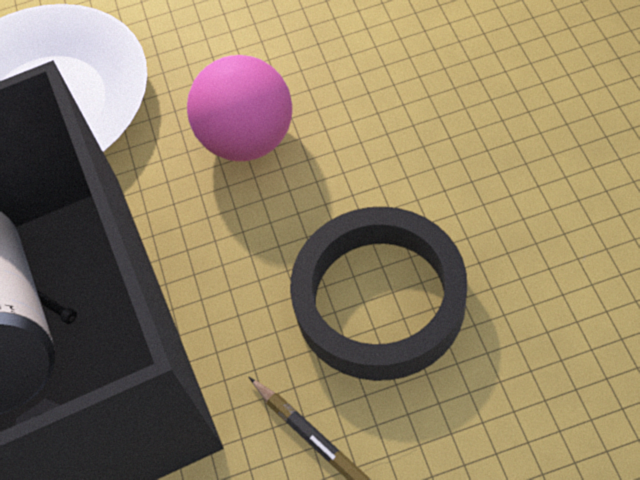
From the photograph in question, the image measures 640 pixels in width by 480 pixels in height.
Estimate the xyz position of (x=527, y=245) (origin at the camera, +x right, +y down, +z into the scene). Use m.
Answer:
(0.125, 0.003, 0.544)

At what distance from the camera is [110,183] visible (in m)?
0.517

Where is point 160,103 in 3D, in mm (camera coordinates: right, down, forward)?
(-110, -94, 627)

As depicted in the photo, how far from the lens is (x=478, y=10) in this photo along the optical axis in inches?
25.16

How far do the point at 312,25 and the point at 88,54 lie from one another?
0.161 metres

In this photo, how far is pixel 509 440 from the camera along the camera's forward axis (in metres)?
0.488

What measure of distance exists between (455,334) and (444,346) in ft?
0.038

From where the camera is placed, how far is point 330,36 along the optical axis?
641 millimetres

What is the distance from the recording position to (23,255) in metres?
0.522

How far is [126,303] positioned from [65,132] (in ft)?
0.354

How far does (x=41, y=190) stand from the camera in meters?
0.567

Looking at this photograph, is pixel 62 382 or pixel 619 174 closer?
pixel 62 382

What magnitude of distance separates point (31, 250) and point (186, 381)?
184 mm

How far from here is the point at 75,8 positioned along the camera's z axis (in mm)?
651

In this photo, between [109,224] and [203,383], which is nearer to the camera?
[109,224]

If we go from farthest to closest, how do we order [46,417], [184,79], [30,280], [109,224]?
[184,79] → [30,280] → [109,224] → [46,417]

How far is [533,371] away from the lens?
1.658 feet
